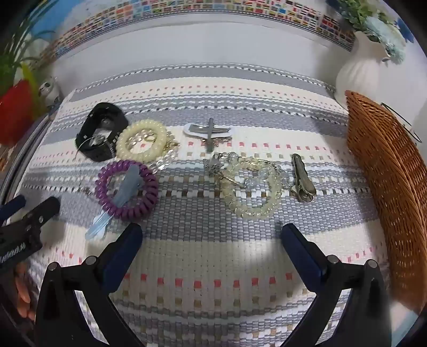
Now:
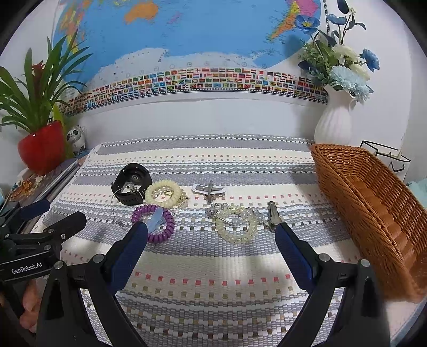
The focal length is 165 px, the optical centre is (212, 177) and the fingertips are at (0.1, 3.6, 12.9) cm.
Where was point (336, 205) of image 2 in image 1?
[367, 172]
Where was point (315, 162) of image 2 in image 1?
[349, 112]
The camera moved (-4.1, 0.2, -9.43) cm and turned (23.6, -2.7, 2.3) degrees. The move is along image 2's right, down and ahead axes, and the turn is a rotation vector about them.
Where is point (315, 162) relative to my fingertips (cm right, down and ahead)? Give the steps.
Same point in image 1: (349, 112)
Lens distortion: too large to triangulate
Depth by eye ≈ 21.6 cm
Right of the camera ≈ 15.7 cm
Down from the camera ≈ -2.3 cm
Offset = (right, down, depth) − fingertips = (15.7, -2.3, 21.6) − (0.1, 3.6, 12.9) = (15.6, -5.9, 8.7) cm
Is that point where the fingertips would close? no
